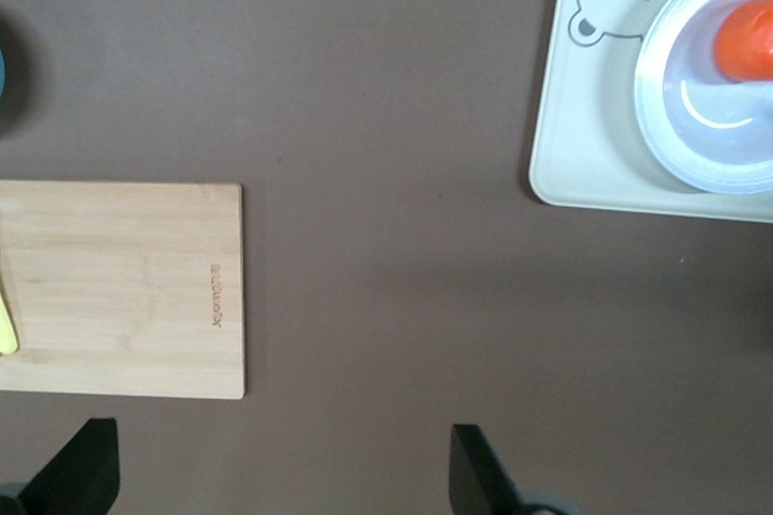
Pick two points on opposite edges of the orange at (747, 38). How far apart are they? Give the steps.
Actual span ≈ 6.8 cm
Opposite edges: (747, 2), (747, 80)
Apparent span = 80 − 2 = 78 px
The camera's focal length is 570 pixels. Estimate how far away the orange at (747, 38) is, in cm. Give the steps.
Depth = focal length × actual span ÷ apparent span = 570 × 6.8 ÷ 78 = 49.7 cm
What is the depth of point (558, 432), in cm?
63.6
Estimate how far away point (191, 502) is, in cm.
67.4
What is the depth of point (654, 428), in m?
0.630
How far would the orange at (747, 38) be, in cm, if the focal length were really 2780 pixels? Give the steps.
Depth = focal length × actual span ÷ apparent span = 2780 × 6.8 ÷ 78 = 242.4 cm
